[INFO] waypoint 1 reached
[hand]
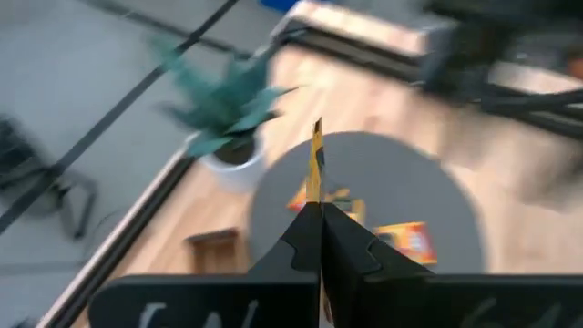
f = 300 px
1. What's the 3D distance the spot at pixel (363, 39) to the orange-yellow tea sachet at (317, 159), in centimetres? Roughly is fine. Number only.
65
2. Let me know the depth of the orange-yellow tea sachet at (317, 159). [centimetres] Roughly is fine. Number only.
12
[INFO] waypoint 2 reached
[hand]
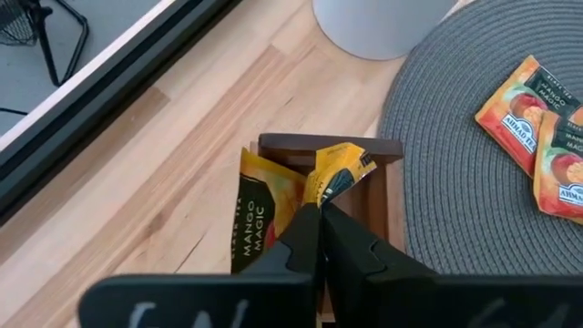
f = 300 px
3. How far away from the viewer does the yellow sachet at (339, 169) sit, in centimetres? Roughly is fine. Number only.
10
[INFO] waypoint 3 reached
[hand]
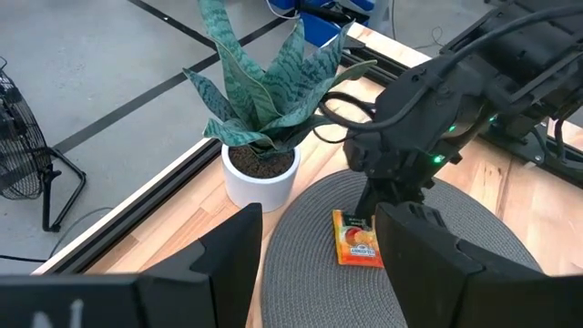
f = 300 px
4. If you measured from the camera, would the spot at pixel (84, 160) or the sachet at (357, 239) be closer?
sachet at (357, 239)
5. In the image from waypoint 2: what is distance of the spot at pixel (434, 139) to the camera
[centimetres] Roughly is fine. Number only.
21
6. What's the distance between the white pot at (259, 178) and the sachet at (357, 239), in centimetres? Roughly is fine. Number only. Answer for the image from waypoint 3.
15
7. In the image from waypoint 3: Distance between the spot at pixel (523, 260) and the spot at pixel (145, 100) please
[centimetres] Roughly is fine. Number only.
171
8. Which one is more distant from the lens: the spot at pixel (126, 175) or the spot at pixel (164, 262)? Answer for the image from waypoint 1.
spot at pixel (126, 175)
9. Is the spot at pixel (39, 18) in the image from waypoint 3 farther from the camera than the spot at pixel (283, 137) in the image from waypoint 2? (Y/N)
Y
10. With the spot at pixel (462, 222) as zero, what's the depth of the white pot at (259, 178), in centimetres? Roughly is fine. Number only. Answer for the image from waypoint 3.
-8
